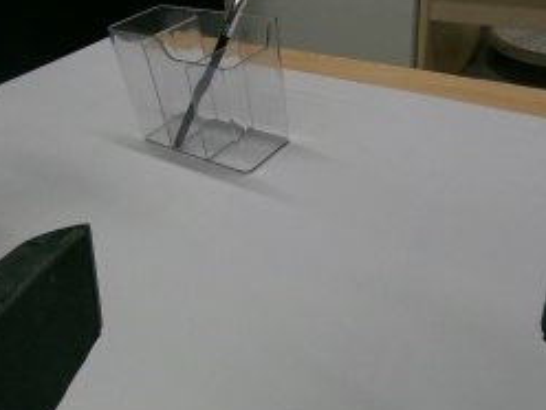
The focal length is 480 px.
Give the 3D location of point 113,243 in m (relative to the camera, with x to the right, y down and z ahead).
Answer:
(-0.107, 0.026, 0.323)

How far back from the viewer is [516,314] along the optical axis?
24.2 centimetres

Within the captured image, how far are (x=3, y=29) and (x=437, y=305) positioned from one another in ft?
3.92

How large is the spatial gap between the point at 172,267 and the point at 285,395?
0.375 ft

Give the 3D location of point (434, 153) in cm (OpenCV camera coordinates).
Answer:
(12.4, -3.9, 36.5)

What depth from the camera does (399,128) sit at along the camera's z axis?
1.304 feet

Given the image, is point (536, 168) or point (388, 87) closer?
point (536, 168)

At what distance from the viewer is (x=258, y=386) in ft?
0.74

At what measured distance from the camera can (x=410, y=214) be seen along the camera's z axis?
31.2 centimetres

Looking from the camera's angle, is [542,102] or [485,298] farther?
[542,102]

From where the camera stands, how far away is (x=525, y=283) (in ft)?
0.84

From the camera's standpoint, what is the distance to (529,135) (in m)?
0.37

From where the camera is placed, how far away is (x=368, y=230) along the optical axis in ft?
1.00

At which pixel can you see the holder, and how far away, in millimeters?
(203, 84), 335 millimeters

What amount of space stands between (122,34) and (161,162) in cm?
10.3

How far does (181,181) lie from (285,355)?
0.594 feet

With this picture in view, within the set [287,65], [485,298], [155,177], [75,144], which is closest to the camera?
[485,298]

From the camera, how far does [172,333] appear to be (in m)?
0.26
